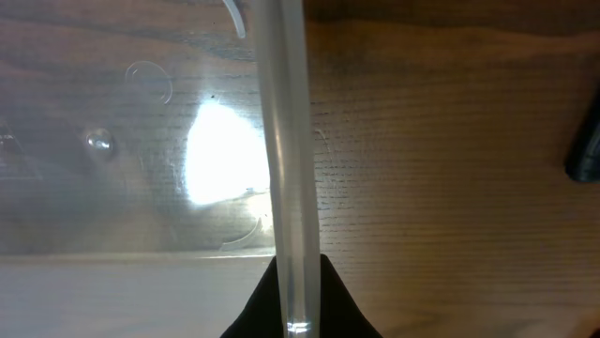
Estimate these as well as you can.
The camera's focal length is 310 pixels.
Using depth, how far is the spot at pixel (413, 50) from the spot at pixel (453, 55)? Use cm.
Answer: 1.7 cm
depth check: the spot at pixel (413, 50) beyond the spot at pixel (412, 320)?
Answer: no
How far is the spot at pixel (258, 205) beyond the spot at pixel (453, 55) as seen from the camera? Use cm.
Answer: 4.1 cm
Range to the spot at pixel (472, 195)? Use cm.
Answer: 16.6 cm
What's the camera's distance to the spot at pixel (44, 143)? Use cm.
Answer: 15.1 cm
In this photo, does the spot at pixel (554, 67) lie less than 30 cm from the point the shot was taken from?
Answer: yes
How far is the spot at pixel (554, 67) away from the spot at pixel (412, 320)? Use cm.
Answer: 18.5 cm
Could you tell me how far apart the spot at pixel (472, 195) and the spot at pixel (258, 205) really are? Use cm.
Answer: 11.8 cm
